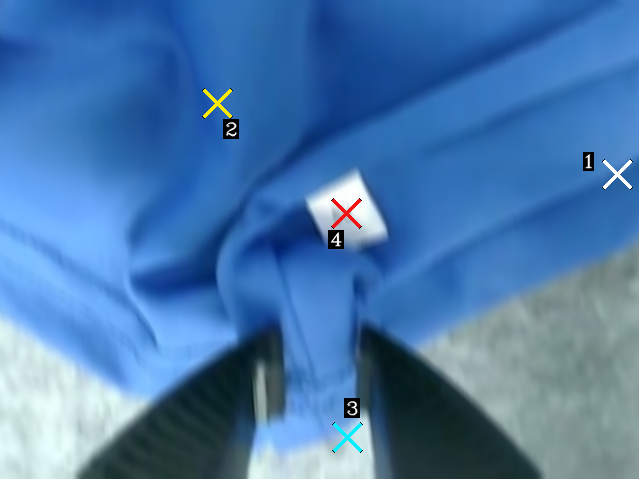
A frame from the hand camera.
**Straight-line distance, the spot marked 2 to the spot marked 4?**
1.4 inches

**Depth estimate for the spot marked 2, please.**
4.7 inches

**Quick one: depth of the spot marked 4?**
5.0 inches

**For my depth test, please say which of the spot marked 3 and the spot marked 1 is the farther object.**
the spot marked 3

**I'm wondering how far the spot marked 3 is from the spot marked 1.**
4.0 inches

